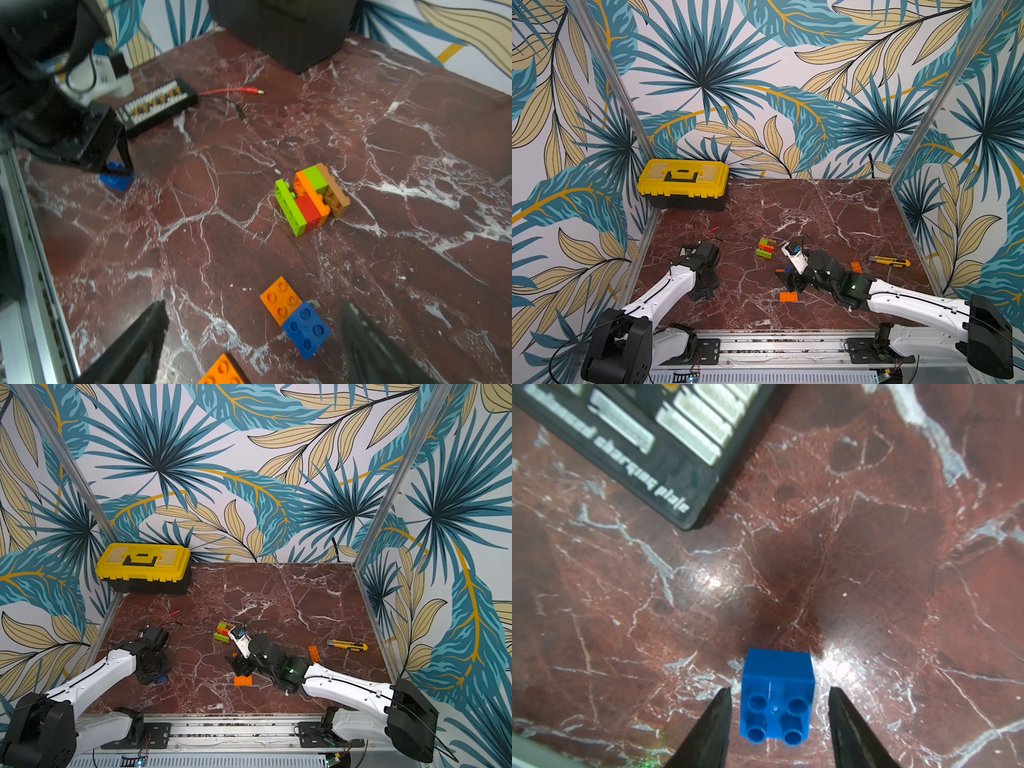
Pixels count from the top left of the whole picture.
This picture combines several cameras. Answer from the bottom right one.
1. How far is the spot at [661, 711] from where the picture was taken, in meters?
0.124 meters
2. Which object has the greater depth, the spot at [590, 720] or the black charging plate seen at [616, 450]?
the spot at [590, 720]
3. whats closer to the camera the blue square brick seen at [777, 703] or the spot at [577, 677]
the blue square brick seen at [777, 703]
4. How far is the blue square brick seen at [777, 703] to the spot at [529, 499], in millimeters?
133 millimeters
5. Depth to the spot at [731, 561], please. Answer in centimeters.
9.8 centimeters
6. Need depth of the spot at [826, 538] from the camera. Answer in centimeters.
9.3 centimeters
